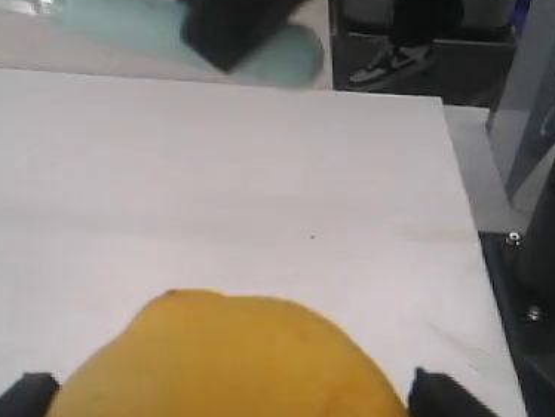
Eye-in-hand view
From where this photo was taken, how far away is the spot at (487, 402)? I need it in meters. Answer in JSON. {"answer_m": 0.457}
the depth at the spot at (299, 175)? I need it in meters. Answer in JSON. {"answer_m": 0.620}
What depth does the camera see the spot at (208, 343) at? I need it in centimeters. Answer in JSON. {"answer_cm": 10.0}
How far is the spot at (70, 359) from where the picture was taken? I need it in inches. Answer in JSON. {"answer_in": 18.0}
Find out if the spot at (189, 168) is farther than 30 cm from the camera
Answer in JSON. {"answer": true}
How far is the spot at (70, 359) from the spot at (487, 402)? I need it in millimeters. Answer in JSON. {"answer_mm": 261}
